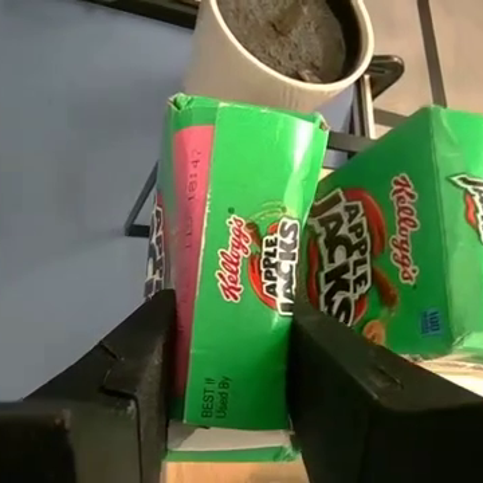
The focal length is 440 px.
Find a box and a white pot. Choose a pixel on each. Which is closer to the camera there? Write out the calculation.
Box: at (431, 270), depth ≈ 11.8 cm
White pot: at (228, 75), depth ≈ 30.2 cm
Compare the depths: 11.8 < 30.2
Closer: box
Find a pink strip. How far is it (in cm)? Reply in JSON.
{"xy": [192, 138], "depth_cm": 9.4}
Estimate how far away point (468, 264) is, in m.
0.11
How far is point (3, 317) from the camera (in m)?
0.32
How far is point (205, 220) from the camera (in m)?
0.09
